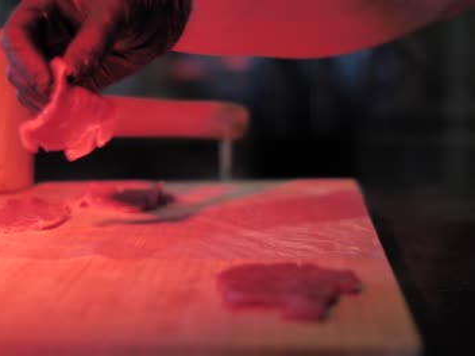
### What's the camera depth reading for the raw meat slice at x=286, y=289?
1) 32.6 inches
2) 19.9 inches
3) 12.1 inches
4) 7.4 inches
1

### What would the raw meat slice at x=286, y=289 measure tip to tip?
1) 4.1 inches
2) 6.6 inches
1

